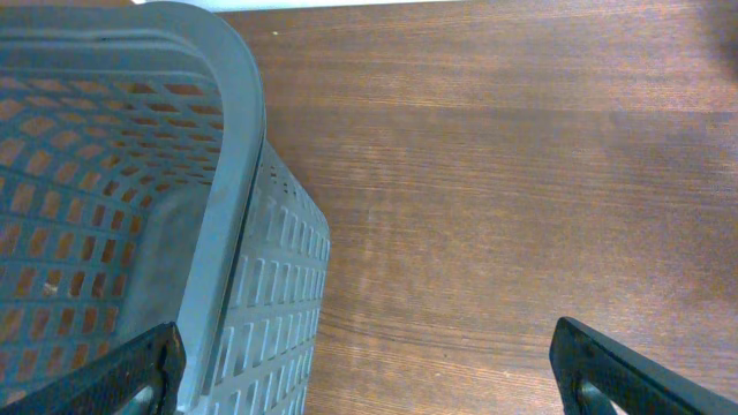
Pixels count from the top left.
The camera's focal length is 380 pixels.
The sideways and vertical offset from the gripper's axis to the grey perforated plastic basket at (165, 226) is 0.249 metres to the left and 0.147 metres down.
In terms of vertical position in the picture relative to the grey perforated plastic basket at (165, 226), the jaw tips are further down.
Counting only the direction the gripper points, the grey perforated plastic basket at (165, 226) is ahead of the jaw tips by 0.325 metres.
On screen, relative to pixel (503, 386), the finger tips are higher.
